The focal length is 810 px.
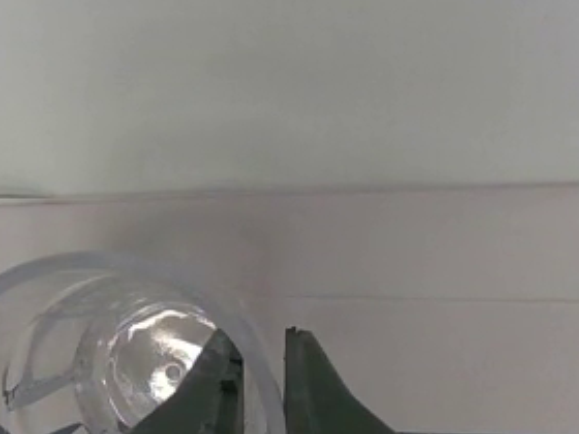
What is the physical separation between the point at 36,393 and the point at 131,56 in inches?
3.66

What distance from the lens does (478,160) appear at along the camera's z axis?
0.679 feet

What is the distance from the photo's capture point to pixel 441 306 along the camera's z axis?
8.13 inches

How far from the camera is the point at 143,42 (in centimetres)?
21.7

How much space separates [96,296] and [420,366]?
0.286 feet

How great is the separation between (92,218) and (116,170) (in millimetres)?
14

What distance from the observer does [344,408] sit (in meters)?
0.103

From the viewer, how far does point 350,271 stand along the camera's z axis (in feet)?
0.686

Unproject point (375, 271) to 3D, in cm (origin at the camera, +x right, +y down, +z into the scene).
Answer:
(2.2, 1.4, 20.8)

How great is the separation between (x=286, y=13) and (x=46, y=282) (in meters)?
0.095

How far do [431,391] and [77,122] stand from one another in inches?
4.64

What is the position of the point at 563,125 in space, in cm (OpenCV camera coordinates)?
(6.9, -2.3, 20.5)

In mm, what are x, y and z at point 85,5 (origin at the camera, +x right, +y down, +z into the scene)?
(-55, -57, 219)

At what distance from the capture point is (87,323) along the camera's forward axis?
0.697 feet

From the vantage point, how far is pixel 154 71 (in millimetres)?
216

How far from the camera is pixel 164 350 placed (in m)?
0.211

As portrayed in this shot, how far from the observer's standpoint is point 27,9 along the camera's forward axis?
220 mm

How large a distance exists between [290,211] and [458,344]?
0.180ft
